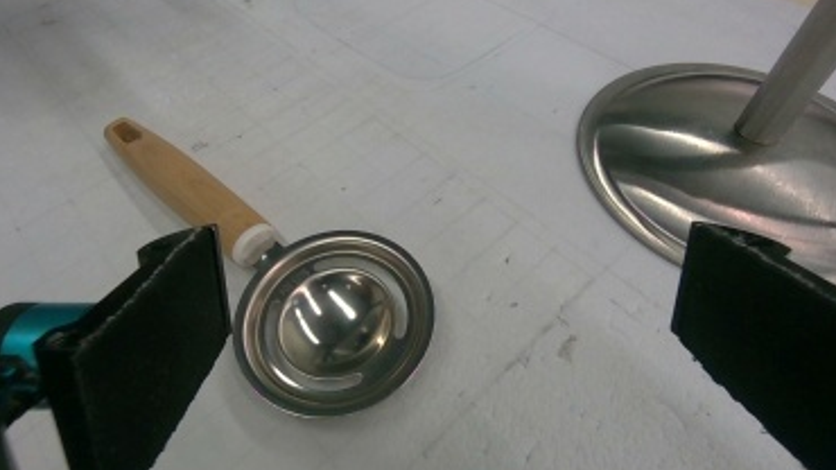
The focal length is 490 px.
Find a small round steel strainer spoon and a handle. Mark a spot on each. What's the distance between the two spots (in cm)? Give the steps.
Small round steel strainer spoon: at (335, 306), depth: about 18.2 cm
Handle: at (193, 193), depth: about 20.8 cm
Gap in the image plane: about 7.7 cm
Depth gap = 20.8 - 18.2 = 2.6 cm
Straight-line distance = sqrt(gap in the image plane^2 + depth gap^2) = sqrt(7.7^2 + 2.6^2) = 8.1 cm
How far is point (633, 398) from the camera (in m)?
0.168
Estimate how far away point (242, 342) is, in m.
0.175
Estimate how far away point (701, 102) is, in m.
0.245
